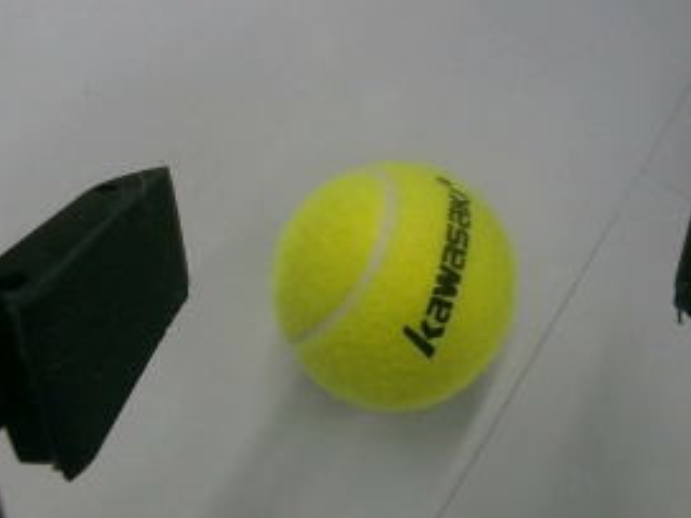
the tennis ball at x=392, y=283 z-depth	12.2 cm
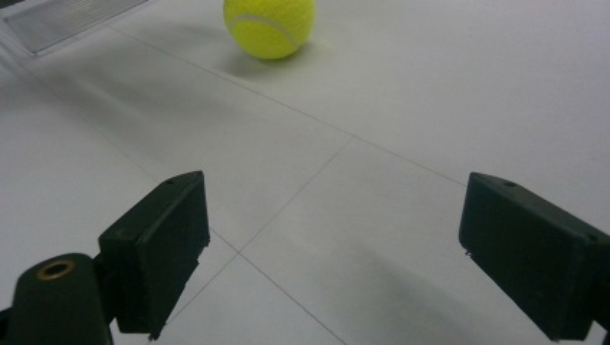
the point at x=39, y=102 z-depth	25.7 cm
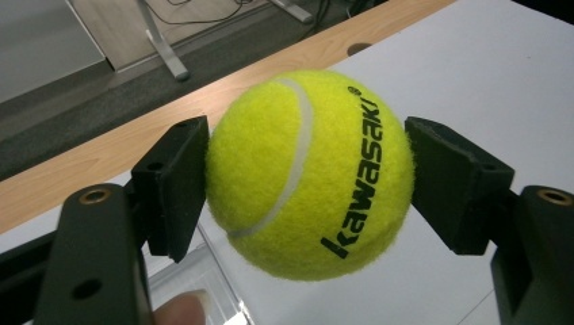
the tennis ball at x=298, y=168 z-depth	8.2 cm
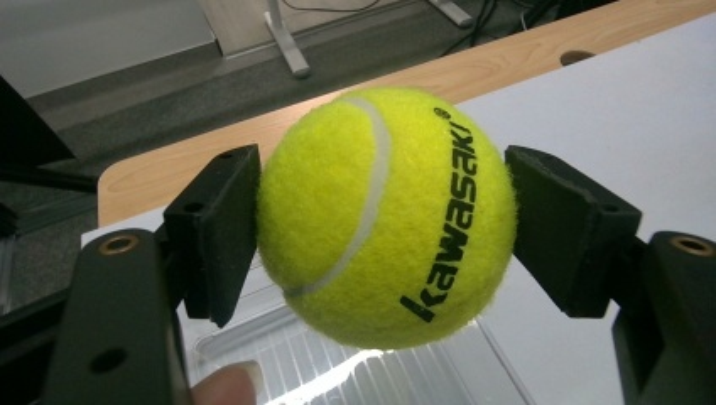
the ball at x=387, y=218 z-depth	8.1 cm
